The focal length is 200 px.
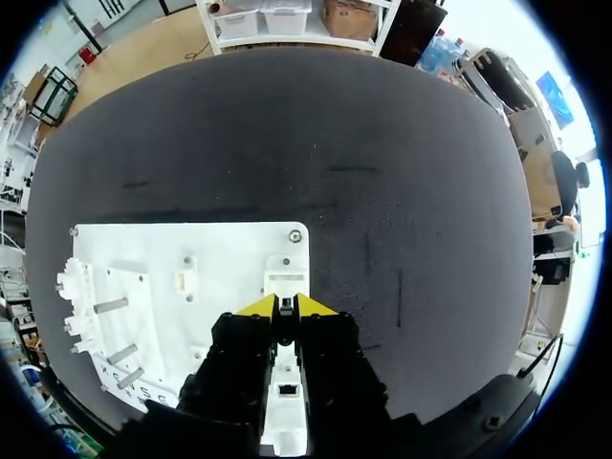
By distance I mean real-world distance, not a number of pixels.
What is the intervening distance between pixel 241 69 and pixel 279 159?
5.30 inches

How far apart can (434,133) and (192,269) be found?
28.3 centimetres

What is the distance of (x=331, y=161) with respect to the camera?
0.17 meters

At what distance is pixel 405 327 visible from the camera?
0.498 ft

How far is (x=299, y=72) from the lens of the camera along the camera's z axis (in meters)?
0.18

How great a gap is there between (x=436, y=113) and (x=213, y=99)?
26.7cm

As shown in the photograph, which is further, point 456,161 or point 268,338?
point 456,161

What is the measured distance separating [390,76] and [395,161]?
0.13 metres

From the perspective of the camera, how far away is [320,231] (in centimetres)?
16.0

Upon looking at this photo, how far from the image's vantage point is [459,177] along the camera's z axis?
172mm

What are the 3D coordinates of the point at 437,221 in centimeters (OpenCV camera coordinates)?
(14.1, -0.2, 16.5)

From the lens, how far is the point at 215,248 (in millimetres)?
146

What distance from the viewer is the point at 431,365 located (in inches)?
5.75

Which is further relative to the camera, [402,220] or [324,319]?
[402,220]

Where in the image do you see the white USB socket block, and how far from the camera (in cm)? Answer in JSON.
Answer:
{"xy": [285, 273], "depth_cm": 12.7}

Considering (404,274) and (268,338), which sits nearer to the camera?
(268,338)

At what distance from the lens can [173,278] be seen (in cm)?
14.2

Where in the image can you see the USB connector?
(285, 306)

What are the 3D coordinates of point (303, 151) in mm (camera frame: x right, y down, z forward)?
(8, -62, 167)
